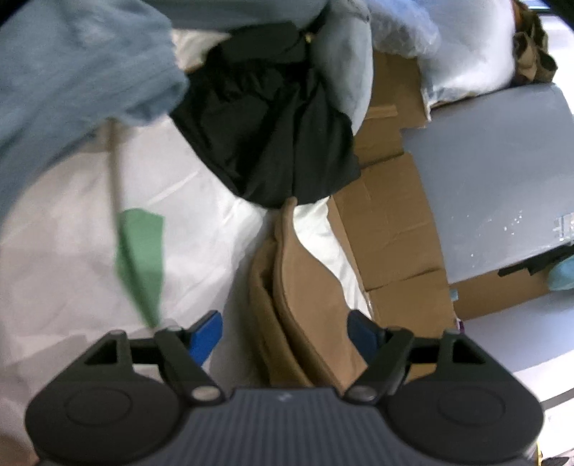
Looking at the white bed sheet at (72, 250) and the crumpled black garment at (269, 136), the one further back is the crumpled black garment.
The depth of the point at (398, 261) is 63.8 centimetres.
Of the point at (435, 269) and the point at (280, 108), the camera is closer to the point at (280, 108).
The nearer to the camera, of the point at (236, 281) and the point at (505, 285), is the point at (236, 281).
The point at (321, 309) is at a depth of 33.4 centimetres.
